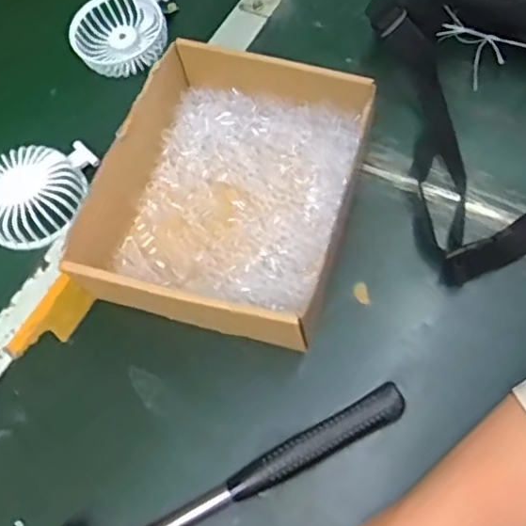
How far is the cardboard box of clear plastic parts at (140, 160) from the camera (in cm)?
48.3
